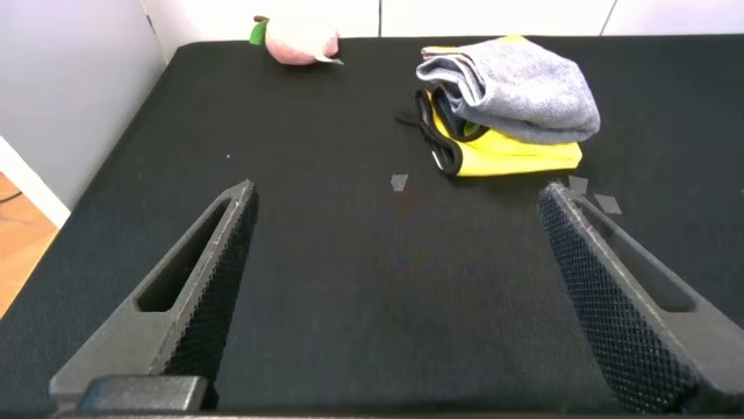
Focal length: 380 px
**Question:** Estimate the actual length of the grey towel seen at (515, 87). Measure in cm.
**Answer:** 22.4 cm.

**Question:** For this image, determine the depth of the grey towel seen at (515, 87). Measure in cm.
**Answer:** 39.7 cm.

